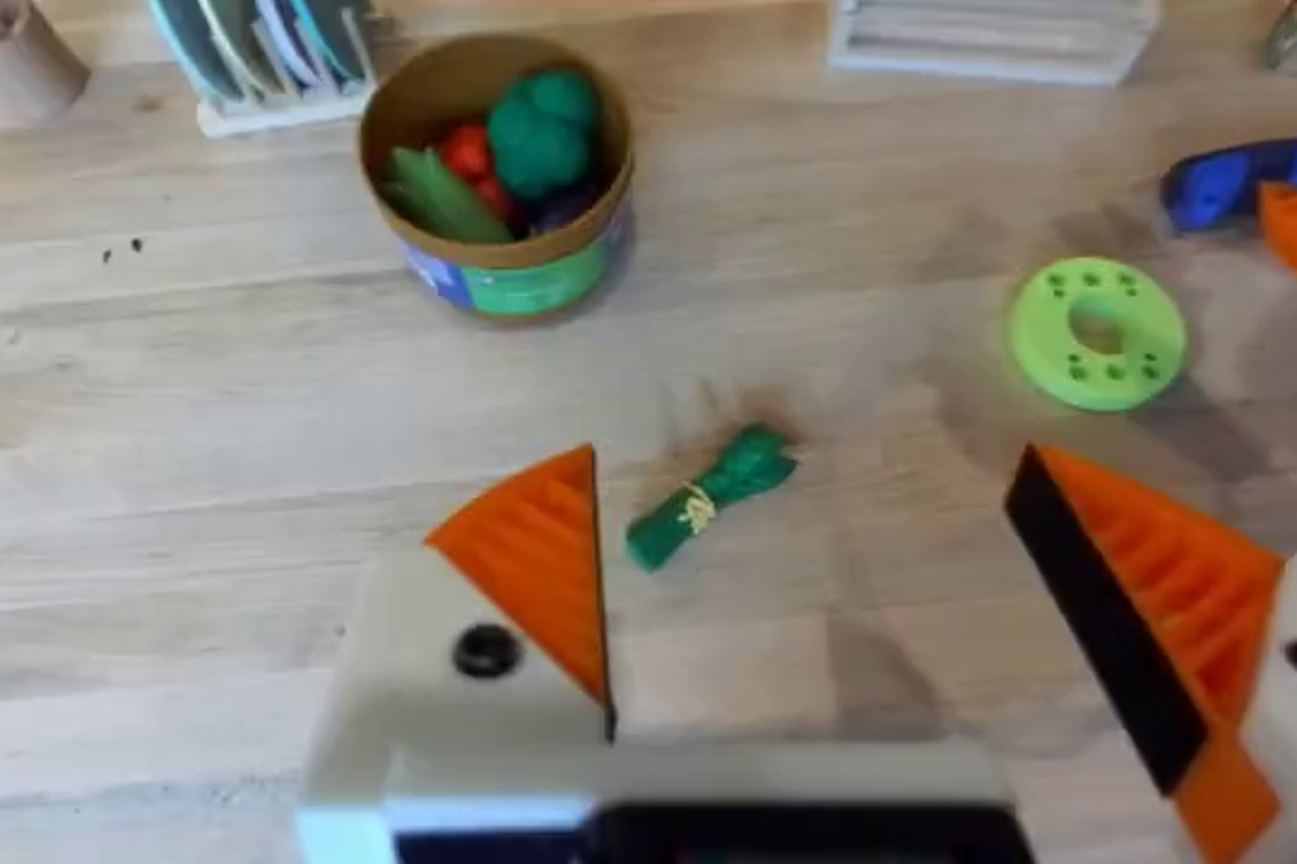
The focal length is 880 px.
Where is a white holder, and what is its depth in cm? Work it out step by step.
Pixel: (1074, 42)
Edges: (831, 40), (1146, 40)
Size in the image = 1146 - 831 = 315 px
Real size ≈ 18.4 cm
Depth = focal length * real size / size in the image = 880 * 18.4 / 315 = 51.4 cm
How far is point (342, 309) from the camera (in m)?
0.52
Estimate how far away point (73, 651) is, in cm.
44.8
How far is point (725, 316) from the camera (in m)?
0.51
